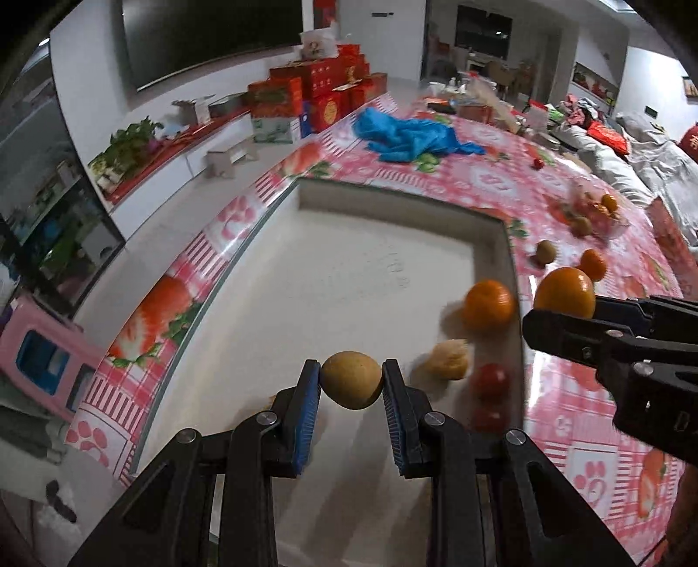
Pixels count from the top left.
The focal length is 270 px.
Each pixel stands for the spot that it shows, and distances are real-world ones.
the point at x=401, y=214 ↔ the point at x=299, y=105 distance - 171.7 cm
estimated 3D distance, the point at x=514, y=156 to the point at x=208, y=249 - 53.1 cm
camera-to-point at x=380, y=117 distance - 38.1 cm
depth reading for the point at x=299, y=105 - 142.1 cm
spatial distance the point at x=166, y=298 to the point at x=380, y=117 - 41.6 cm
